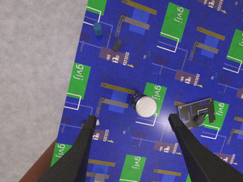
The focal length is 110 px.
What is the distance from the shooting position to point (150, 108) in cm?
36.8

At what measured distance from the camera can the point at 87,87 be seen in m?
0.442

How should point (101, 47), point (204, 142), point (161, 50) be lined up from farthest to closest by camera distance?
point (204, 142) → point (161, 50) → point (101, 47)

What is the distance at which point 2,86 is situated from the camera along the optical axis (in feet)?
3.248

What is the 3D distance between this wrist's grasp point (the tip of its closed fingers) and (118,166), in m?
0.486

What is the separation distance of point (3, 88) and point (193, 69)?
147.6cm

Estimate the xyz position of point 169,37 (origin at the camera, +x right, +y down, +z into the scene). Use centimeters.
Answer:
(20.4, -22.4, 46.2)

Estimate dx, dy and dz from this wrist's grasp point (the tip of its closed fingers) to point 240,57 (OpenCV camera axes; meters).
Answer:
(0.544, -0.187, 0.390)

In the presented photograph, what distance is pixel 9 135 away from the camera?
41.00 inches

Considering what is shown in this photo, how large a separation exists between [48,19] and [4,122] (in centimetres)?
103.5

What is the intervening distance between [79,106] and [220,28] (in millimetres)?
698

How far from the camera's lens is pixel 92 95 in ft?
1.468

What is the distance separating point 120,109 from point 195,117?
0.347 metres

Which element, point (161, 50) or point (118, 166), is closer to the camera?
point (161, 50)

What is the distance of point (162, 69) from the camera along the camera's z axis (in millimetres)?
472

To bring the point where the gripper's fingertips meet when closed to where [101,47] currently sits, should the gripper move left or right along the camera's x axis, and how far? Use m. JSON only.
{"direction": "left", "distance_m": 0.091}

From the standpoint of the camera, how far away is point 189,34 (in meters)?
0.471

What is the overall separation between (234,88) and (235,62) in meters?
0.123

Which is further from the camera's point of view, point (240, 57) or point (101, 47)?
point (240, 57)

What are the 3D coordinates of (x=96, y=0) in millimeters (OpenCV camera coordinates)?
(-95, -339, 412)

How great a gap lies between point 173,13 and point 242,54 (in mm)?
382

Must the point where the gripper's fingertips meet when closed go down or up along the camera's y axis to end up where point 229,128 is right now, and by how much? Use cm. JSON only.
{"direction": "down", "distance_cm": 15.7}

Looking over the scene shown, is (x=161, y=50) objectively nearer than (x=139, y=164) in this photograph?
Yes

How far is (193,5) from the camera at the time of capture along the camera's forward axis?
0.460m

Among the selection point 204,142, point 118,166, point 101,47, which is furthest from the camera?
point 204,142

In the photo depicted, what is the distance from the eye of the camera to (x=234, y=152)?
22.34 inches

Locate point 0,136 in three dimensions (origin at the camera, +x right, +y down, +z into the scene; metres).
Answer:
(-1.137, 0.427, 1.032)
